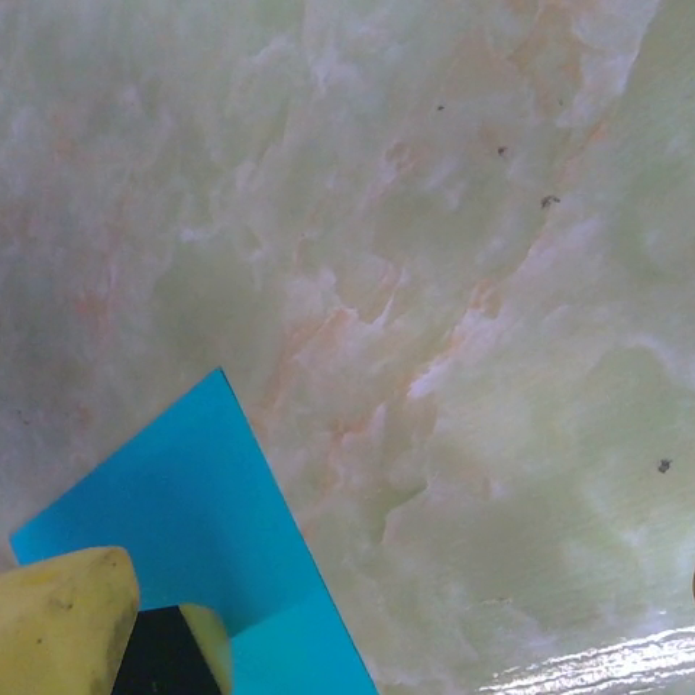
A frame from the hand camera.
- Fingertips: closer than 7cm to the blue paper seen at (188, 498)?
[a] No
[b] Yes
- a
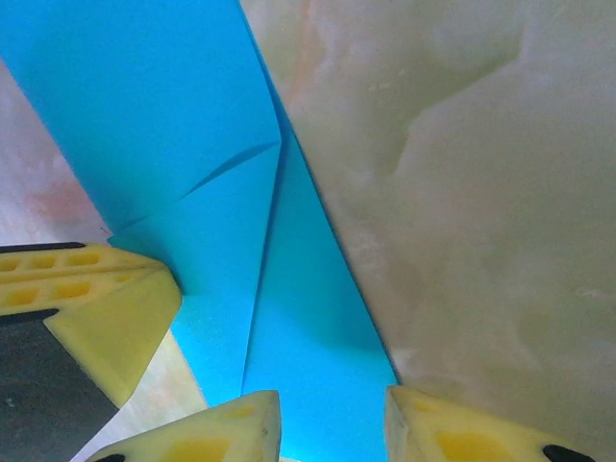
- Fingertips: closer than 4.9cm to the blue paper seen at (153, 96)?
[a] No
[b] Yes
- a
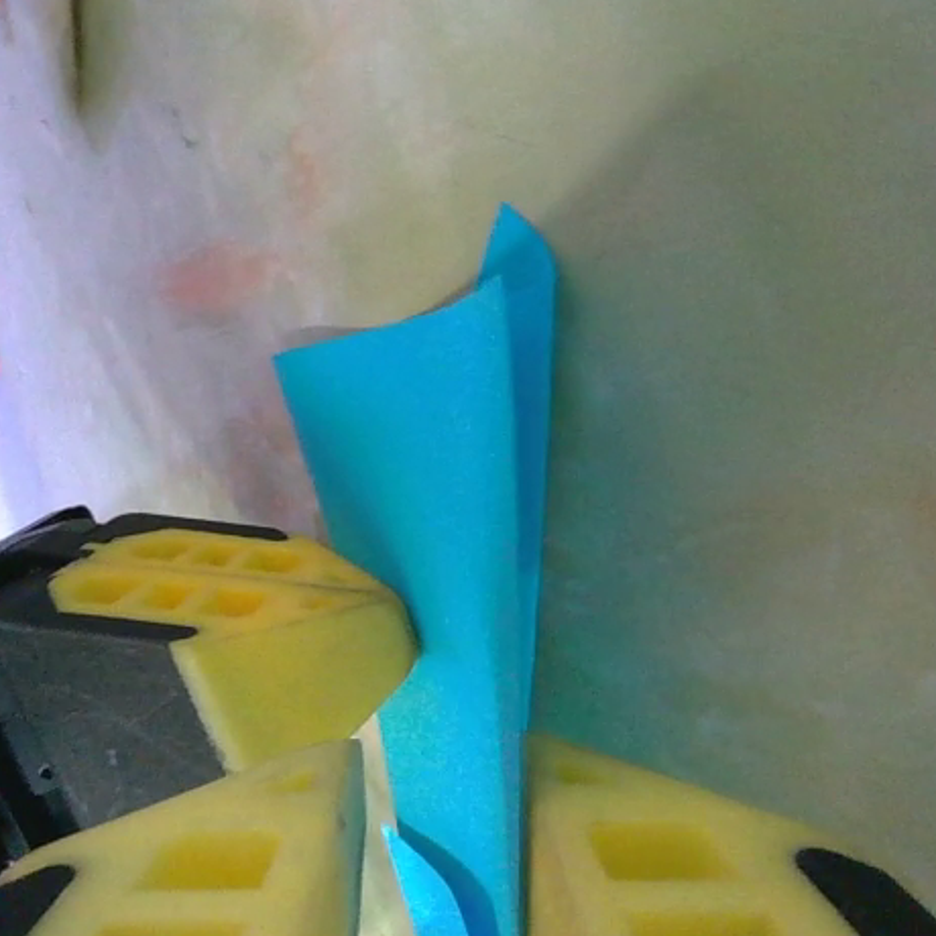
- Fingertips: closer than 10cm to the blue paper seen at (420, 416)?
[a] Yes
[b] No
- a
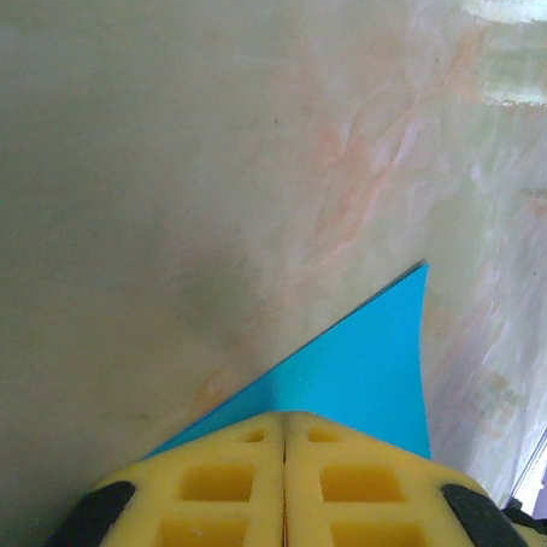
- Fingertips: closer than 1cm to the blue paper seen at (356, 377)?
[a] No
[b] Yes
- a
